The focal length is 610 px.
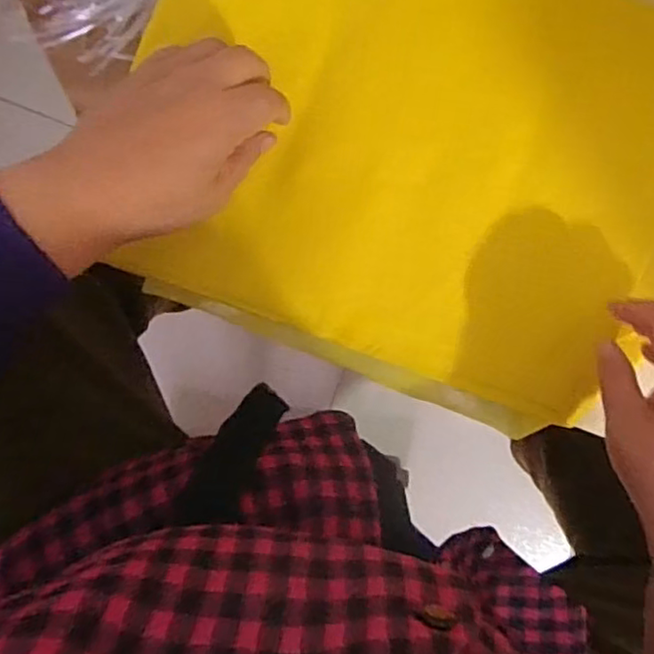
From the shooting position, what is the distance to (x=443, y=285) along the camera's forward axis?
1.329 ft

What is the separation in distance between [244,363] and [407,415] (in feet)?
0.762

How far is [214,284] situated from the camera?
40.1 centimetres

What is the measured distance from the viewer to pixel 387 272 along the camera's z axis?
0.402 metres

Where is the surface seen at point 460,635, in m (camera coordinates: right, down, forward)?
(0.052, 0.116, 0.244)

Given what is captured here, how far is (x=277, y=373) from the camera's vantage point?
82.8cm

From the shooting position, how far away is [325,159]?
1.278ft

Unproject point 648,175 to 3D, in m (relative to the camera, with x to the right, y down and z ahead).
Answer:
(0.223, -0.105, 0.397)

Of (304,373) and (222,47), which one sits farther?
(304,373)

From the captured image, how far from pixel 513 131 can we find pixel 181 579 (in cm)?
31.8

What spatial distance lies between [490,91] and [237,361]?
537mm

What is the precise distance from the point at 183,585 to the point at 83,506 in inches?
5.97

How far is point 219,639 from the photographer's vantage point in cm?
23.8

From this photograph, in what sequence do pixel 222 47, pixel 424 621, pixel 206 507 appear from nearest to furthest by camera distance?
pixel 424 621
pixel 222 47
pixel 206 507

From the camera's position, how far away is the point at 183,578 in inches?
10.11

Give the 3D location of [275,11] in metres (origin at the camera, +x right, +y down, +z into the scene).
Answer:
(-0.032, -0.199, 0.372)

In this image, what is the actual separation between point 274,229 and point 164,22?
141mm

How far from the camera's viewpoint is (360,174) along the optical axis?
0.392 metres

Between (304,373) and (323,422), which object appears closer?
(323,422)

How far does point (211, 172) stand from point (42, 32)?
621 millimetres

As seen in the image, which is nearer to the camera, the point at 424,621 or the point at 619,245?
the point at 424,621

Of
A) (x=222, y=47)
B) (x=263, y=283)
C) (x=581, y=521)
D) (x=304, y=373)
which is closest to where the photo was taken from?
(x=222, y=47)

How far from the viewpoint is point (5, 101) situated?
32.51 inches
